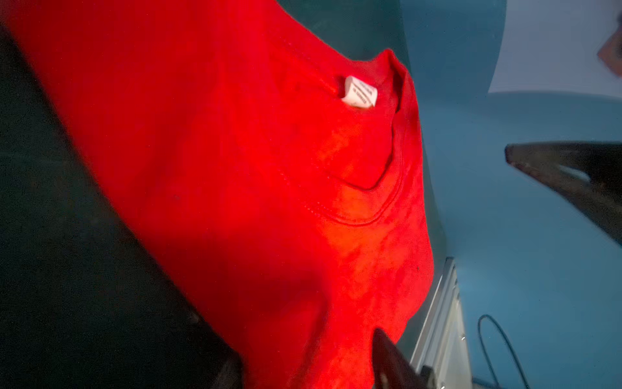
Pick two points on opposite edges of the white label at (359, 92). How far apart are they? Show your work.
True size ≈ 1.7 cm
Opposite edges: (357, 106), (362, 81)
Size in pixels = √((362 − 357)² + (106 − 81)²) = 25 px
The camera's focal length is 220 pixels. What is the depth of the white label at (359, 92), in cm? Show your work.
Distance = focal length × true size ÷ size in pixels = 220 × 1.7 ÷ 25 = 15.0 cm
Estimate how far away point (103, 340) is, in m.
0.069
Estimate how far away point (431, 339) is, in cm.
28.5
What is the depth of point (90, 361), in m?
0.067
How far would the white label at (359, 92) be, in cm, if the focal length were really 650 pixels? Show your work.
Distance = focal length × true size ÷ size in pixels = 650 × 1.7 ÷ 25 = 44.2 cm
